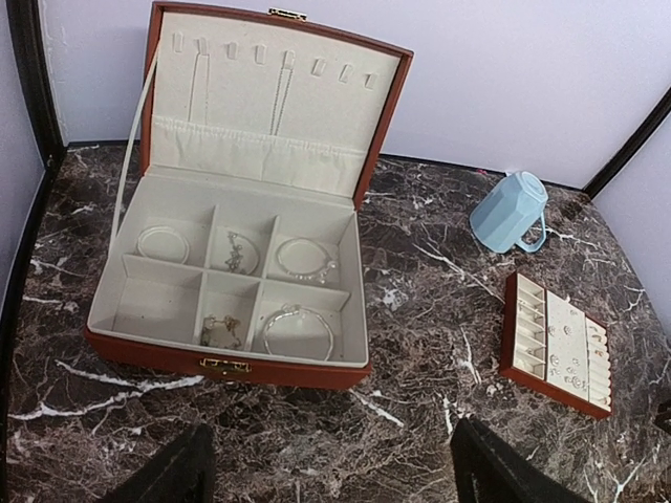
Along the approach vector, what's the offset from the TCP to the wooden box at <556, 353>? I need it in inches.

~9.5 in

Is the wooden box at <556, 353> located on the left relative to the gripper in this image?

nope

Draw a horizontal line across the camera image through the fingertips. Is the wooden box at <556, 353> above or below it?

above

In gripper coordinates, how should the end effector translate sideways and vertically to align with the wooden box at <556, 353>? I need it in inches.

right 11.5 in, down 7.4 in

